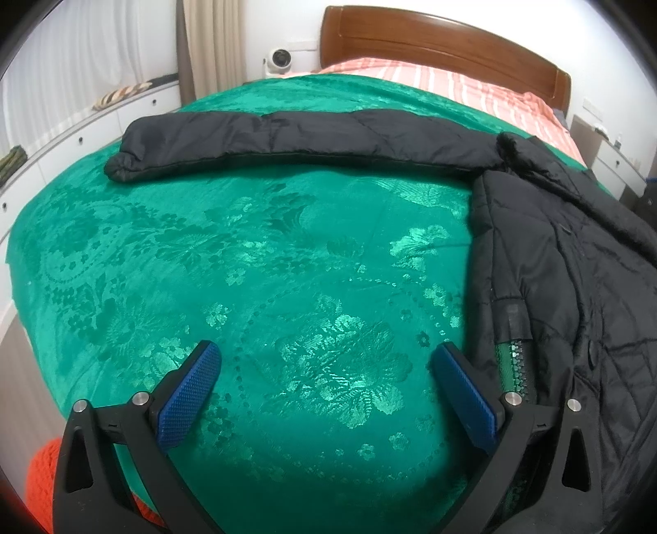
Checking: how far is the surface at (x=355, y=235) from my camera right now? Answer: 0.147 meters
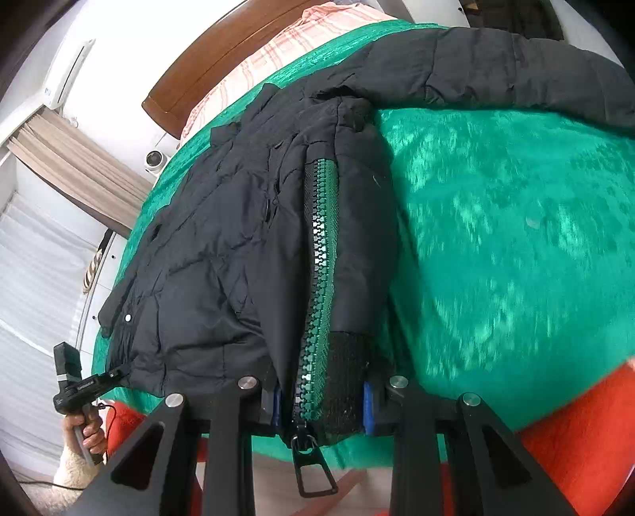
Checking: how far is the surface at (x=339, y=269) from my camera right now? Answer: 0.108 meters
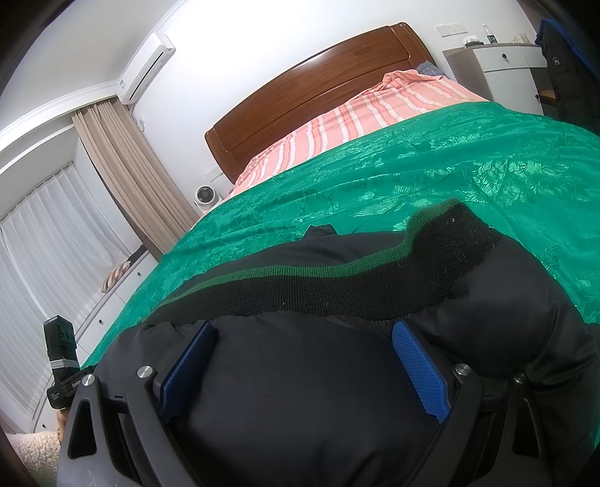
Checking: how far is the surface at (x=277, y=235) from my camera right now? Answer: 0.378 meters
